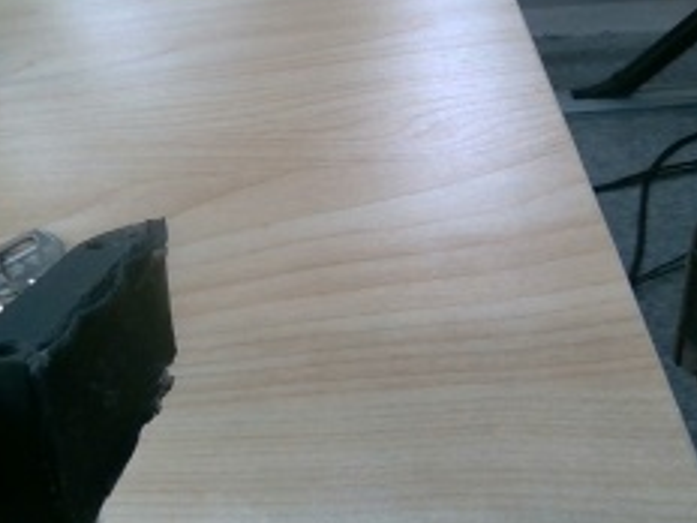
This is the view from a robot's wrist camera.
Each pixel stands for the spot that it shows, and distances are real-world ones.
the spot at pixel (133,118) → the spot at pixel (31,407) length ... 19 cm
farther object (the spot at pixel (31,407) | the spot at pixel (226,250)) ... the spot at pixel (226,250)
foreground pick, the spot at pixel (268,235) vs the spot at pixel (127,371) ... the spot at pixel (127,371)
